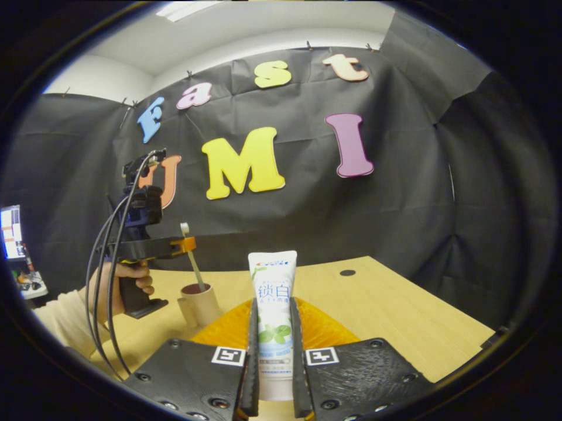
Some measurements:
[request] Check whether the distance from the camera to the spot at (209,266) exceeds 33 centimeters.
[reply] yes
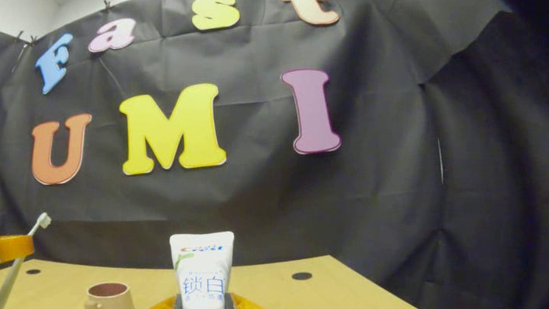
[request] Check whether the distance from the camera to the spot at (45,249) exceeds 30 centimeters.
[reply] yes
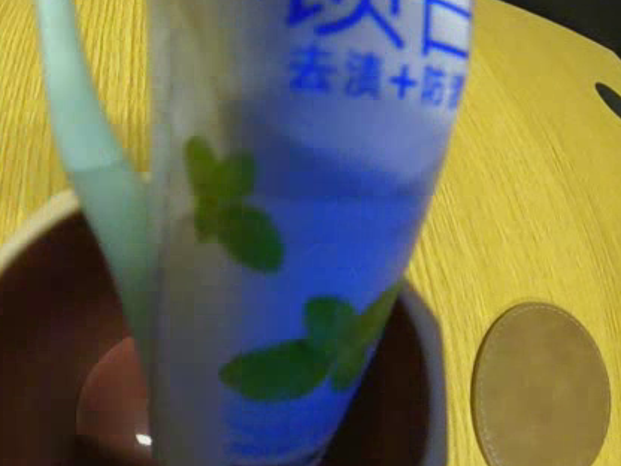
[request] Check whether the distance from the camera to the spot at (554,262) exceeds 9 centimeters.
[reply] yes
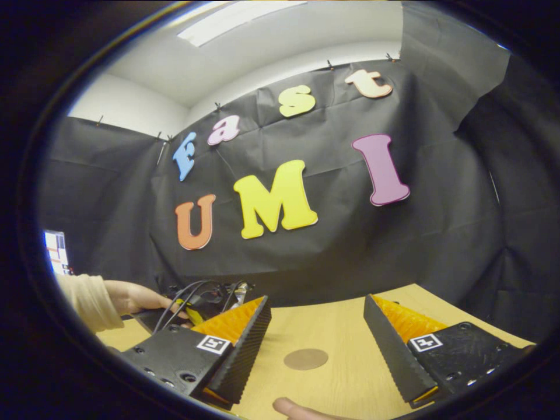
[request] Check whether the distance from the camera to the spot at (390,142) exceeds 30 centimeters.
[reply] yes
